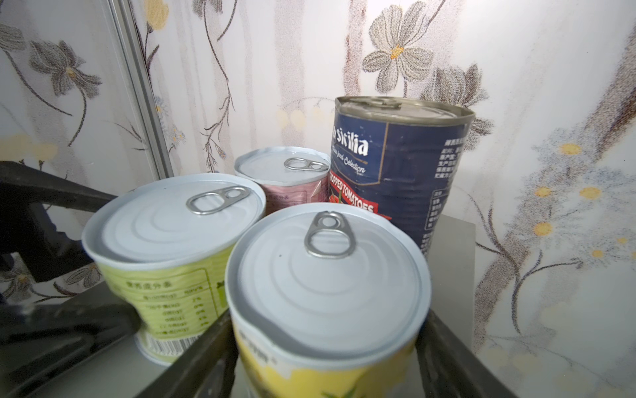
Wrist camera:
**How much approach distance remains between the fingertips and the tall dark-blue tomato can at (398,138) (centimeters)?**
3.4 cm

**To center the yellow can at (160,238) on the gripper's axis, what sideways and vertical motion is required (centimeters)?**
left by 7.1 cm and up by 2.7 cm

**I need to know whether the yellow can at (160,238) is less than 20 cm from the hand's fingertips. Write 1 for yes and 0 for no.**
1

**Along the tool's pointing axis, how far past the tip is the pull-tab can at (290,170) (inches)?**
3.6 in

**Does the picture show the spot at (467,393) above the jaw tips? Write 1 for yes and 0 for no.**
0

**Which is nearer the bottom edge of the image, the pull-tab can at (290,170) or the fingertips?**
the fingertips

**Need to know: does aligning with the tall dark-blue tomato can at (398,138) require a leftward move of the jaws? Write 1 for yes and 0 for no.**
0

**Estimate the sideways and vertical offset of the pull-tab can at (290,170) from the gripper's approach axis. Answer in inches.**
left by 1.0 in and up by 1.0 in

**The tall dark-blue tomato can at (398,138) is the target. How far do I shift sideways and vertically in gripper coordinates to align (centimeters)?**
right by 3.2 cm and up by 6.3 cm

